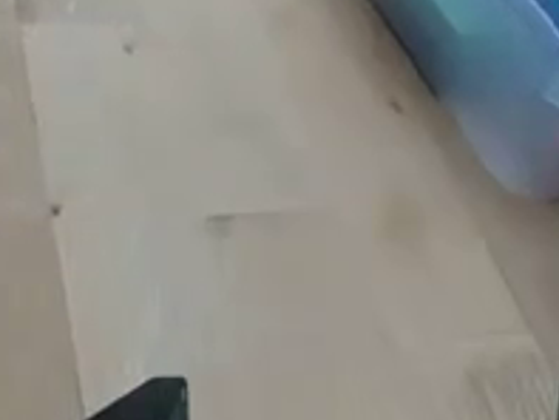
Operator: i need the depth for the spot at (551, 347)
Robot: 29 cm.
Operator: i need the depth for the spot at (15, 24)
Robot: 34 cm.
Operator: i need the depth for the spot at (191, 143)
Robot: 31 cm.
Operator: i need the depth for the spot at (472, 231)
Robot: 31 cm.
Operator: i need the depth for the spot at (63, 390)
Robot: 24 cm.
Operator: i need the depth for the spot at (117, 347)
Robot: 25 cm.
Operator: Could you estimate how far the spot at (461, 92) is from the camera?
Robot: 34 cm.
